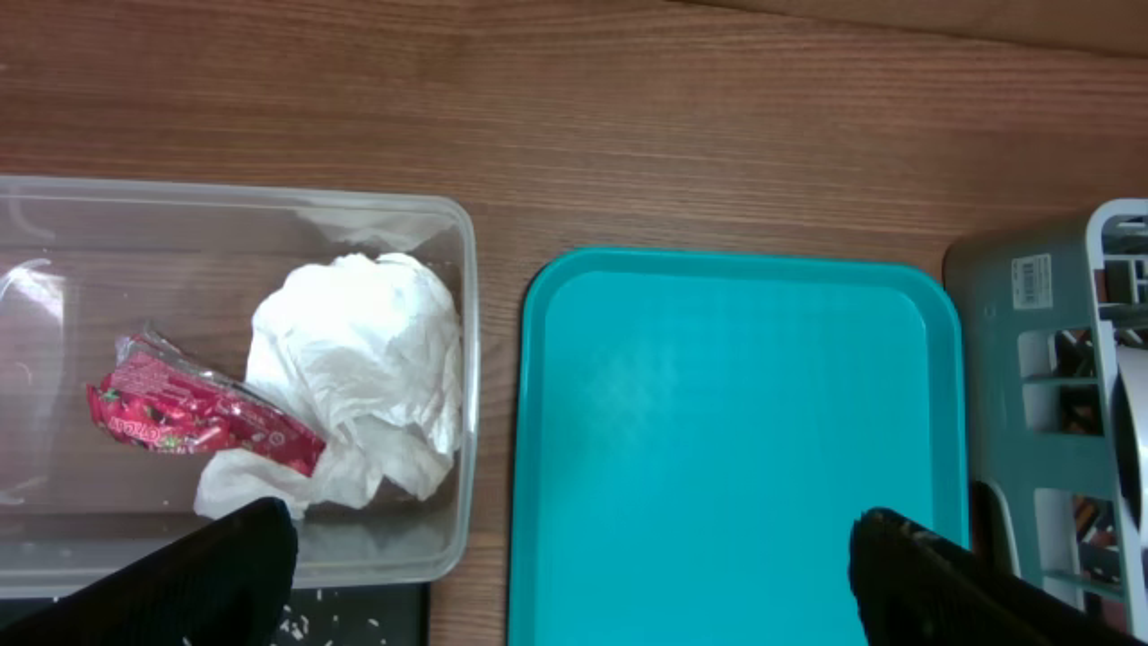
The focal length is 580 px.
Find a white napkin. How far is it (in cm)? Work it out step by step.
Pixel: (356, 343)
Endpoints: (327, 266), (327, 501)
Apparent span = 501 - 266 = 235 px
Physical span ~ 13.9 cm
Depth = focal length * physical span / apparent span = 580 * 13.9 / 235 = 34.3 cm
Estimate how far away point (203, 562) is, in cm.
7.2
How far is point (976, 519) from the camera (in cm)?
40.3
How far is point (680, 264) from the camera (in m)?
0.40
